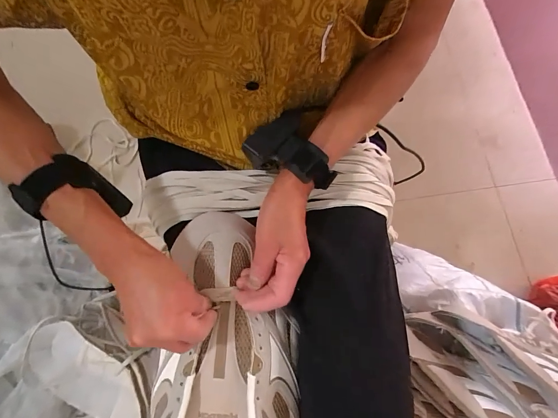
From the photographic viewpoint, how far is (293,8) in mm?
219

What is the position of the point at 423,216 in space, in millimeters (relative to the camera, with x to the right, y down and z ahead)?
(346, 18, 751)

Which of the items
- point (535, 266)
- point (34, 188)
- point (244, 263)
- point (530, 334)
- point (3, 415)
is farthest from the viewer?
point (535, 266)

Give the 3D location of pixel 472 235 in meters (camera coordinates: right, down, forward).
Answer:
(0.436, 0.061, 0.711)

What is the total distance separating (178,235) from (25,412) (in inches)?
20.48

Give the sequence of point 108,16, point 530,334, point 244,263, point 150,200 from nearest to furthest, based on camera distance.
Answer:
point 108,16
point 244,263
point 150,200
point 530,334

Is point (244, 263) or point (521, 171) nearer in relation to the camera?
point (244, 263)

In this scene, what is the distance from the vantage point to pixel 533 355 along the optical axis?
1.453 ft

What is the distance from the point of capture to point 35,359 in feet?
1.891

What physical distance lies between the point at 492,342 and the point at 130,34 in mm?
628

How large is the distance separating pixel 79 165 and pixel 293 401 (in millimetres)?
300

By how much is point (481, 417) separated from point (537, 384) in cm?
9.1

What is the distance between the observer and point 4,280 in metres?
0.577

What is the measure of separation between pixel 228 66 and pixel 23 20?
0.525 ft

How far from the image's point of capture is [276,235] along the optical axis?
0.299 meters

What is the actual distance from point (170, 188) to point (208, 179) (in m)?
0.045

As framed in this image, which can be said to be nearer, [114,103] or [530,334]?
[114,103]

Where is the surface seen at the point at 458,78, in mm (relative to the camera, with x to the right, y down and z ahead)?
(447, -325, 782)

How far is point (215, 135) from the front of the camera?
13.39 inches

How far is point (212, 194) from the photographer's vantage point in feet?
1.161

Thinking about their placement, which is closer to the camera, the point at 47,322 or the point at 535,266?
the point at 47,322

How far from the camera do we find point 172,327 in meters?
0.252

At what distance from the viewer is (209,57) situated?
276 millimetres
